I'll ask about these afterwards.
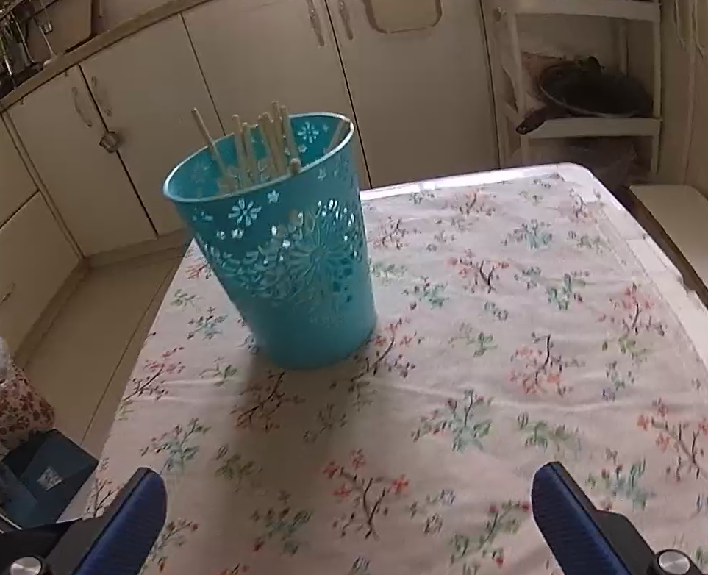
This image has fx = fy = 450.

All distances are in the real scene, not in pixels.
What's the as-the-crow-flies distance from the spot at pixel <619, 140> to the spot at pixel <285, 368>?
Approx. 103.2 centimeters
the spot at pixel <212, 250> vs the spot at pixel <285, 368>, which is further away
The spot at pixel <285, 368>
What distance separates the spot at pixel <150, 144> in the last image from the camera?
Approx. 123.5 centimeters
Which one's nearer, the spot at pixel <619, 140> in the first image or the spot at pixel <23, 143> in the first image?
The spot at pixel <619, 140> in the first image
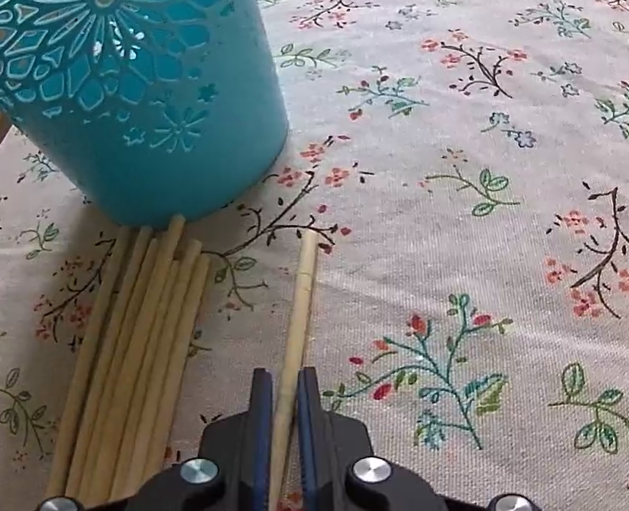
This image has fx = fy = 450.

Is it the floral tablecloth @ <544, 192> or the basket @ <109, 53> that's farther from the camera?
The floral tablecloth
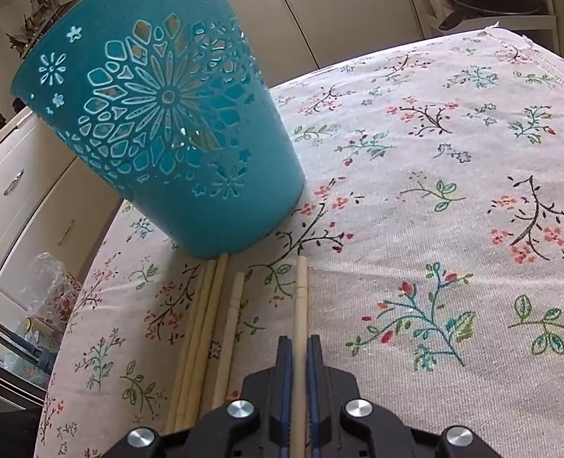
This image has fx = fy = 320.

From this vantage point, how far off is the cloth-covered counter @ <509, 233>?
Approx. 11.5 centimeters
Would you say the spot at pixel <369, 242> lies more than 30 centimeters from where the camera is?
No
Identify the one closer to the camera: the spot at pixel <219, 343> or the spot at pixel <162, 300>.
The spot at pixel <219, 343>
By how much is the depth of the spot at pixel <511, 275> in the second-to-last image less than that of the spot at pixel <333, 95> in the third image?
15.4 centimeters
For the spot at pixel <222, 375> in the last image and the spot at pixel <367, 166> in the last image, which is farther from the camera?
The spot at pixel <367, 166> in the last image
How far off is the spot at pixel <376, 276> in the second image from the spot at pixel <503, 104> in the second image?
Approx. 10.2 centimeters
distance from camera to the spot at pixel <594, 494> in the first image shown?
Approx. 20.8 centimeters
